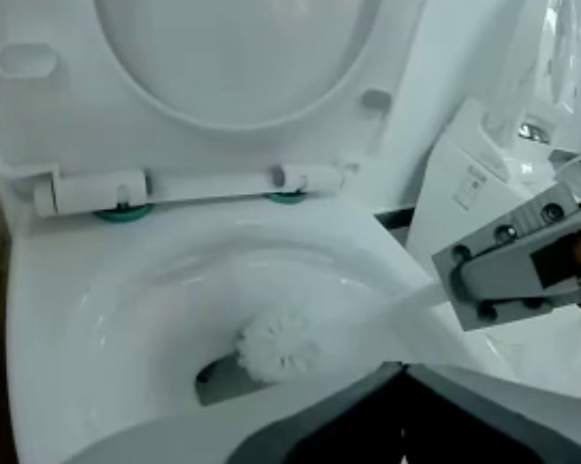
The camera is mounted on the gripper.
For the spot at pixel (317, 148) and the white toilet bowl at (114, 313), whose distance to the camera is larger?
spot at pixel (317, 148)
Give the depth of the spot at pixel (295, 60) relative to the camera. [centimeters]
27.5
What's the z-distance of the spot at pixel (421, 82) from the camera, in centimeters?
68.6
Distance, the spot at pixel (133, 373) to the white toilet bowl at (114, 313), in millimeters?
66
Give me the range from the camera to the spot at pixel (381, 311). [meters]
0.352
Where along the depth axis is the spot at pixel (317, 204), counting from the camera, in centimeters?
38.2
